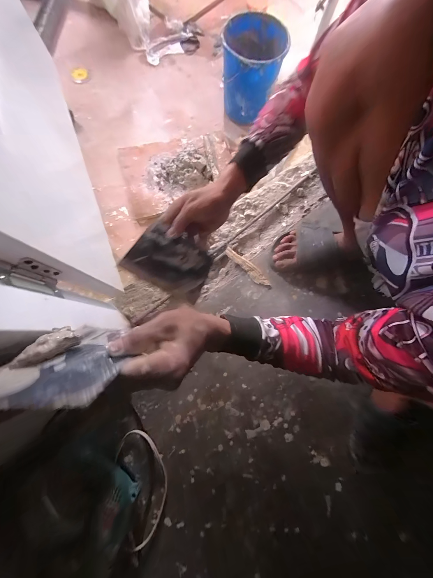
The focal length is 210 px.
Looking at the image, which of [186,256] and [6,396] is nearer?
[6,396]

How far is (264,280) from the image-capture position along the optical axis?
54.0cm

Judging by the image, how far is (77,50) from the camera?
40.37 inches

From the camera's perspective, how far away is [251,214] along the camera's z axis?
594 mm

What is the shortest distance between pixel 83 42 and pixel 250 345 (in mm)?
1660

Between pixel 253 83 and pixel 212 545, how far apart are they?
1415 millimetres

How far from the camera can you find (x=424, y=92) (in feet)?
0.639

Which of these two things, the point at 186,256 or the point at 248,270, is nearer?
the point at 186,256

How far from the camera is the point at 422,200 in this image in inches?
8.67

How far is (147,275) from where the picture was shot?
348mm

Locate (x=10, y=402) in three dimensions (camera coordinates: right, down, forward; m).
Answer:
(-0.138, 0.076, 0.138)

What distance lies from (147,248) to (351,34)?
334mm

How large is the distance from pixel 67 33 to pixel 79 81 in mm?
272

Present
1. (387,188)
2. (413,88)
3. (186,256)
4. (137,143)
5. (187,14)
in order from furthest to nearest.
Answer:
(187,14) > (137,143) > (186,256) > (387,188) > (413,88)

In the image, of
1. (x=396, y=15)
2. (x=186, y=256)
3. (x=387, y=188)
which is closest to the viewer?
(x=396, y=15)

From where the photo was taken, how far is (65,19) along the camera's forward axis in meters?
1.048

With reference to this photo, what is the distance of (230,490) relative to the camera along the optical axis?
1.680 ft

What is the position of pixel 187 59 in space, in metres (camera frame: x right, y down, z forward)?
(-0.148, -1.188, 1.062)

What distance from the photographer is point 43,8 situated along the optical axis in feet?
3.376

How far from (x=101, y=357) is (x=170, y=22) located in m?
1.689

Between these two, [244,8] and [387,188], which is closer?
[387,188]

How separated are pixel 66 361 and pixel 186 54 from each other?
155.1 cm

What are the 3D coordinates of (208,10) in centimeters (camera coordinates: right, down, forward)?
(-4.3, -153.3, 113.4)
